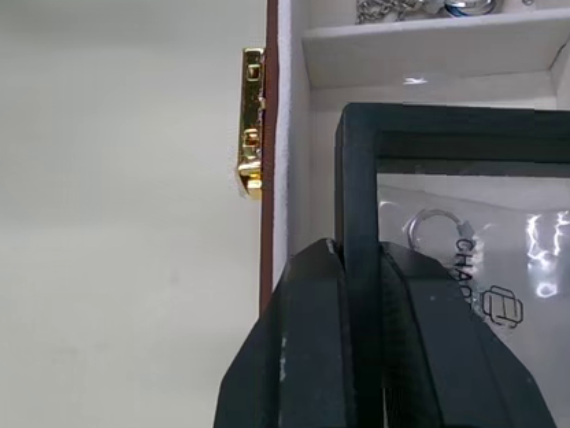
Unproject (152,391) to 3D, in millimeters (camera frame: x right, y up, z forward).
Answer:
(-36, -49, 148)

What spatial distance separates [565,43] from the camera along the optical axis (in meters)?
0.15

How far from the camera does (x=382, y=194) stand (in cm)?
11.3

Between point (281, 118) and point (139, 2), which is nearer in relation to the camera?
point (281, 118)

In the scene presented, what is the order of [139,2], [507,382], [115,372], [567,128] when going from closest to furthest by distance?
[507,382] < [567,128] < [115,372] < [139,2]

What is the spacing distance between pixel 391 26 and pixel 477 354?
10.4 centimetres

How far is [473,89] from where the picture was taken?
0.16 metres

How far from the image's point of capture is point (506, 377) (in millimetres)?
63

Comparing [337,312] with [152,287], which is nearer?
[337,312]

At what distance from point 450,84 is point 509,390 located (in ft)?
0.39

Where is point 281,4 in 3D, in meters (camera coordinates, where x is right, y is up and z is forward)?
(-0.001, 0.047, 0.120)

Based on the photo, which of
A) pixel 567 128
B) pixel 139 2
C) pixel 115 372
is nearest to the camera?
pixel 567 128

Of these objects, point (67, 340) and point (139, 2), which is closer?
point (67, 340)

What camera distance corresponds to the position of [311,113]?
16.4 centimetres

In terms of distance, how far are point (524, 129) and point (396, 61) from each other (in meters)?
0.06

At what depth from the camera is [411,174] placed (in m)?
0.12

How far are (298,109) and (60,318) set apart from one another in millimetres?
93

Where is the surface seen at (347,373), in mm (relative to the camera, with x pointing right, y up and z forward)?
(7, -19, 63)

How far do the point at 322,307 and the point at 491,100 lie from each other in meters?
0.11

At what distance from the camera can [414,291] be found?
7.6 cm

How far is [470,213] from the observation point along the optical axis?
11.1 centimetres

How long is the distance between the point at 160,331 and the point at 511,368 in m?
0.11

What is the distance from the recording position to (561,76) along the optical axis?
0.495 feet
